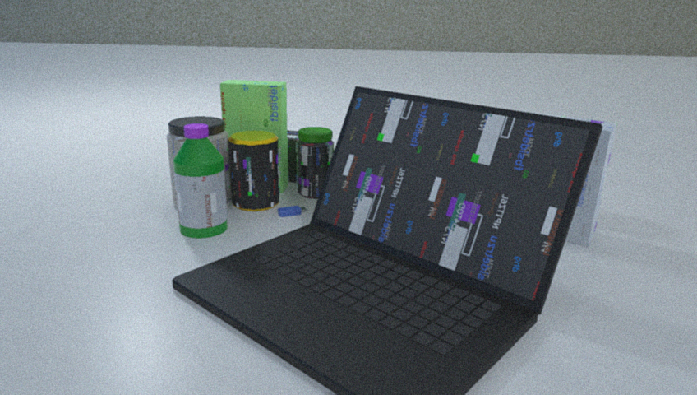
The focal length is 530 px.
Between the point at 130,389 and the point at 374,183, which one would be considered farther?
the point at 374,183

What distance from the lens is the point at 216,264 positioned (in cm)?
61.4

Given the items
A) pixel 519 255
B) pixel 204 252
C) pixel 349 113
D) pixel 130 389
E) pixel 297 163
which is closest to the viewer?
pixel 130 389

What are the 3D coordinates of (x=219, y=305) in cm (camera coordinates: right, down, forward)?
(-13.0, 10.9, 53.2)

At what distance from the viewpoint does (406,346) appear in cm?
47.6

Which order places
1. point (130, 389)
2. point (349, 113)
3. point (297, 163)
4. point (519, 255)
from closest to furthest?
point (130, 389), point (519, 255), point (349, 113), point (297, 163)

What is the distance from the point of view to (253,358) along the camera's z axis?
18.65 inches

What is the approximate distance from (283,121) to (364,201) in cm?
24.2

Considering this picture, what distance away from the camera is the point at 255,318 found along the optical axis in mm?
512

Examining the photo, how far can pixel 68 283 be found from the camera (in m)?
0.59

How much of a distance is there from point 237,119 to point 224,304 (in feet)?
1.29

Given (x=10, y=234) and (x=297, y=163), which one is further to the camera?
(x=297, y=163)

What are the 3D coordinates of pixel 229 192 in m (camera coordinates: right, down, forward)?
(-0.185, -0.008, 0.821)

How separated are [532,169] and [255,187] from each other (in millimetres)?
400

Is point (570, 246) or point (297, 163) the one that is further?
point (297, 163)

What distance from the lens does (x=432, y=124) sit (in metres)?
0.65

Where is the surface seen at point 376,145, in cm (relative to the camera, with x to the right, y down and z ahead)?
(3.6, -6.9, 69.5)

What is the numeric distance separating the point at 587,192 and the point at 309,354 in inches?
17.33

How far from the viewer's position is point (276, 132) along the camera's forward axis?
84.6 cm

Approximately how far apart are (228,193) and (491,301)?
443 mm

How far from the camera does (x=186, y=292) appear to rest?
561 millimetres

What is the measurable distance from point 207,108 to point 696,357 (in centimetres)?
135.7

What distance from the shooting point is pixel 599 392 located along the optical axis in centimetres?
44.2
